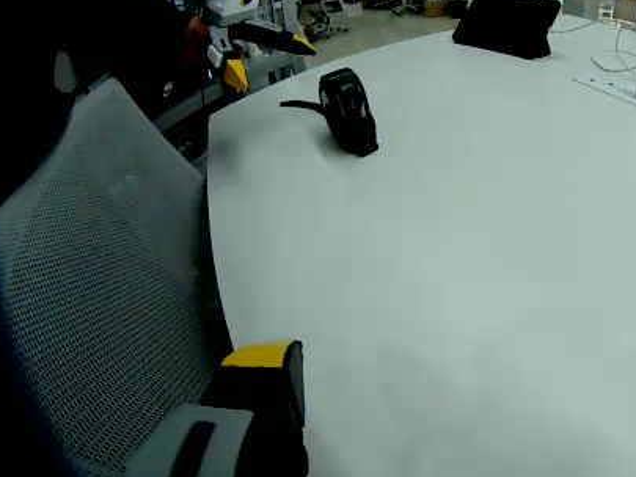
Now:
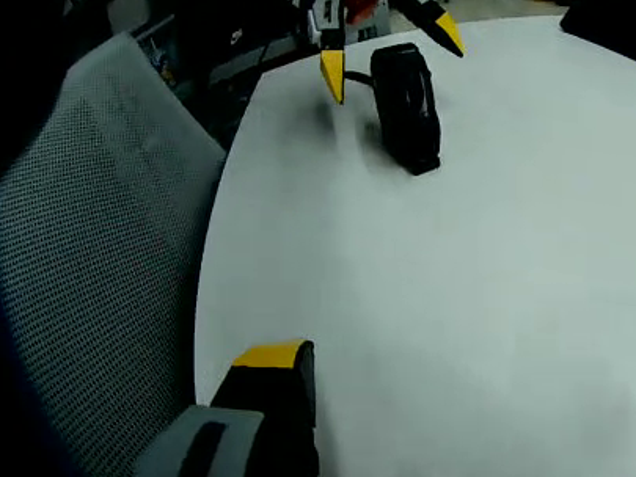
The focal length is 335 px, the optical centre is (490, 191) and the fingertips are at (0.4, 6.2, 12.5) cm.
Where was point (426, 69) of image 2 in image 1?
[360, 84]
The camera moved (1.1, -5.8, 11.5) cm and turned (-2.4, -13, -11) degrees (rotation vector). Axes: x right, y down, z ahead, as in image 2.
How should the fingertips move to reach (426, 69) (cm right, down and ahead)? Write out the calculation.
Match in image 1: (360, 84)
Lens distortion: too large to triangulate
Estimated depth ≈ 24.1 cm
Right of the camera ≈ -4.9 cm
Down from the camera ≈ -9.3 cm
Offset = (right, down, depth) − fingertips = (-4.9, -9.3, 24.1) − (0.4, 6.2, 12.5) = (-5.3, -15.5, 11.6) cm
Is that point where the fingertips would close? no
